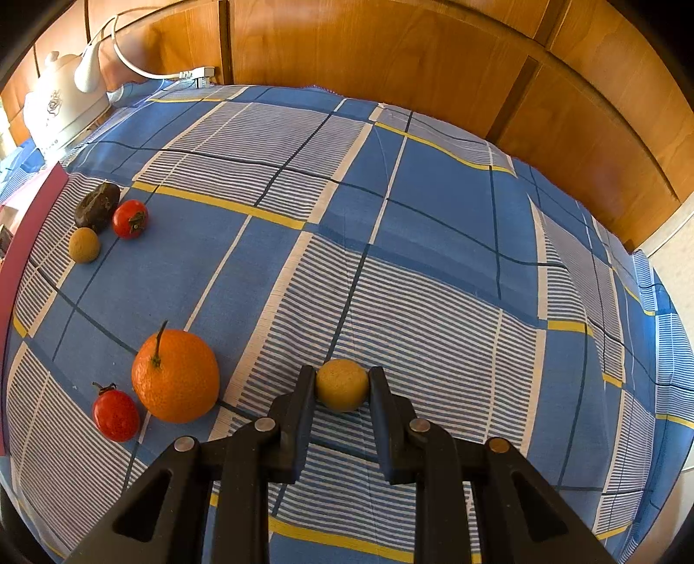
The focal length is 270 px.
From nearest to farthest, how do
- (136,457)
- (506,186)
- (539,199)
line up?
(136,457) < (506,186) < (539,199)

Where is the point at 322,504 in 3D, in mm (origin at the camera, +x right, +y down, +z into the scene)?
(-9, 91, 95)

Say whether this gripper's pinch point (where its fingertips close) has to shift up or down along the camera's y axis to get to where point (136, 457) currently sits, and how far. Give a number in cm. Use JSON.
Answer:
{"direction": "down", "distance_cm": 4.2}

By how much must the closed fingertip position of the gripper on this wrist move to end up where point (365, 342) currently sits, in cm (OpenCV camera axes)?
(1.1, -1.7, 0.3)

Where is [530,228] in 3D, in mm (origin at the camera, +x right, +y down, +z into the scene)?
(157, -62, 176)

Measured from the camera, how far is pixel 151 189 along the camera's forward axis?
158mm

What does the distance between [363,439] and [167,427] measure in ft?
0.316

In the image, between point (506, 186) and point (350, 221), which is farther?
point (506, 186)

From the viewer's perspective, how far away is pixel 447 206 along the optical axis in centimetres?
18.4

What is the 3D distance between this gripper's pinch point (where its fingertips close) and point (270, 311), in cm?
4.9

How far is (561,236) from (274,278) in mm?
284

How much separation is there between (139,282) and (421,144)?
0.260 m

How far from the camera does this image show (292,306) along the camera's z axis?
0.135m

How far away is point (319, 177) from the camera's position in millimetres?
177

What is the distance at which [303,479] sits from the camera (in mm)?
100

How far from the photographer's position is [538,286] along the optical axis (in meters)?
0.158

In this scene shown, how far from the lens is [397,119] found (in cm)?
23.1

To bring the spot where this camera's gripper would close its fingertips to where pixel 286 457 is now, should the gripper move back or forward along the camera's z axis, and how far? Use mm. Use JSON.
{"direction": "back", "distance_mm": 64}

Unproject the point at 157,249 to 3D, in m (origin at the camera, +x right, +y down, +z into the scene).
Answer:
(-0.118, -0.034, 0.139)

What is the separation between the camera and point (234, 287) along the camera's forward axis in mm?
136

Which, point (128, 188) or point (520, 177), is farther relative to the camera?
point (520, 177)

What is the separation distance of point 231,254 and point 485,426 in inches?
6.86

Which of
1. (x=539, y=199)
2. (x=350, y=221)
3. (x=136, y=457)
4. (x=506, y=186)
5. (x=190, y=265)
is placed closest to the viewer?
(x=136, y=457)

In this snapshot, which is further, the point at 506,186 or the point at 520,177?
the point at 520,177

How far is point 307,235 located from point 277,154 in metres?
0.089

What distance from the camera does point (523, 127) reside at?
226 millimetres

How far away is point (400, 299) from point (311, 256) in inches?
2.18
